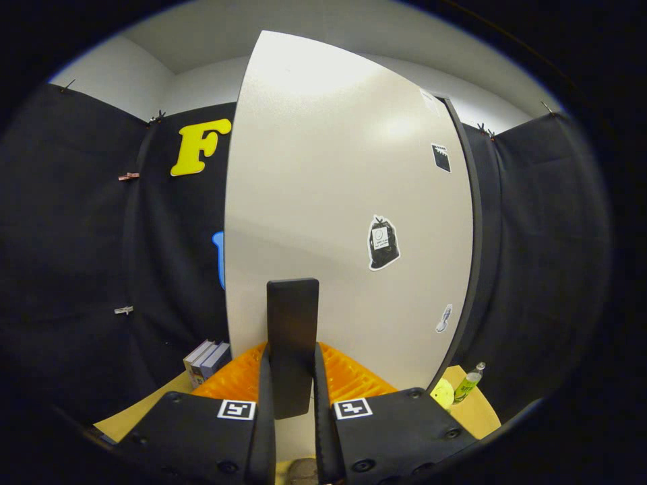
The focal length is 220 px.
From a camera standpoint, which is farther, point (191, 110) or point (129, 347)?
point (191, 110)

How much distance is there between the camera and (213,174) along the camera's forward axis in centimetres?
77.5

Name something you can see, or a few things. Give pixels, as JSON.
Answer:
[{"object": "pale shoe cabinet door", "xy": [344, 203]}, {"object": "green bottle", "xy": [469, 384]}]

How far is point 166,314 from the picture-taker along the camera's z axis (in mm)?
720

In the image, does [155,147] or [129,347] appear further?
[155,147]

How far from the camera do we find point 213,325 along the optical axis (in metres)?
0.750

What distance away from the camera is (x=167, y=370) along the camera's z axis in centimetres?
67.1

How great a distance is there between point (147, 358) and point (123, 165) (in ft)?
3.461

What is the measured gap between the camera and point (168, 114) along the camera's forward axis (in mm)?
788

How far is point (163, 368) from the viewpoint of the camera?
663 millimetres

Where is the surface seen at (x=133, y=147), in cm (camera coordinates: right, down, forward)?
(-91.0, -57.0, 68.1)

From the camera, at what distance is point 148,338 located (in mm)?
667

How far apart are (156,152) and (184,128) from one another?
0.635 ft

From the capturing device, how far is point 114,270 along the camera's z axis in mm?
600

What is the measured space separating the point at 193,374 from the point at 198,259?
0.517 metres

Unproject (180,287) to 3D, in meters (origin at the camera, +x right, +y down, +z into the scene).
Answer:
(-0.572, 0.208, 0.737)

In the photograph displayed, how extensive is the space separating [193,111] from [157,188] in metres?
0.505
